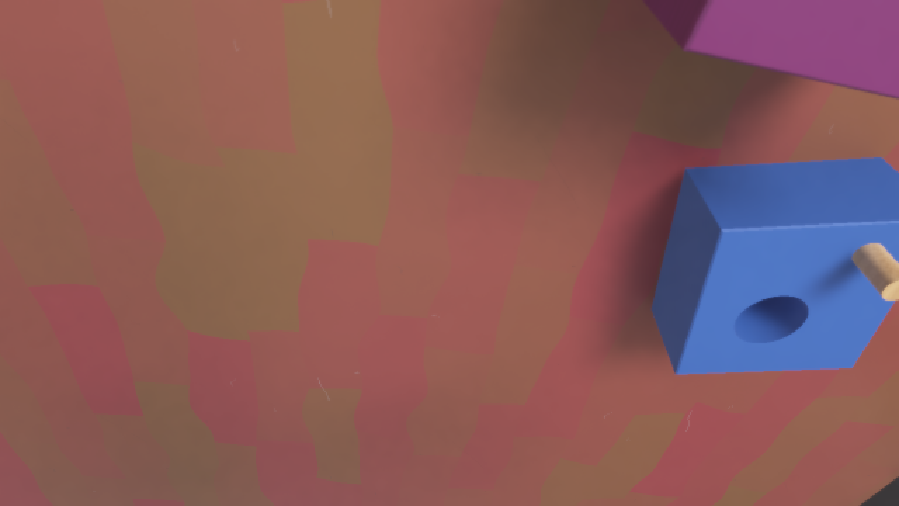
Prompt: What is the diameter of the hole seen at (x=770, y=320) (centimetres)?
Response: 2 cm.

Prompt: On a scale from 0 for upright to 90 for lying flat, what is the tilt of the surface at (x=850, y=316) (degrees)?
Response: 90 degrees.

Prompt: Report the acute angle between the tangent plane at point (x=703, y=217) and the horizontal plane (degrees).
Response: 90 degrees.

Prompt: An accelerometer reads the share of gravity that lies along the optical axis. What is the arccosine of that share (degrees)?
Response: 41 degrees.

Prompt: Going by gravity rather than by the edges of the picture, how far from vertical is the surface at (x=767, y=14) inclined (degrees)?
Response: 90 degrees.

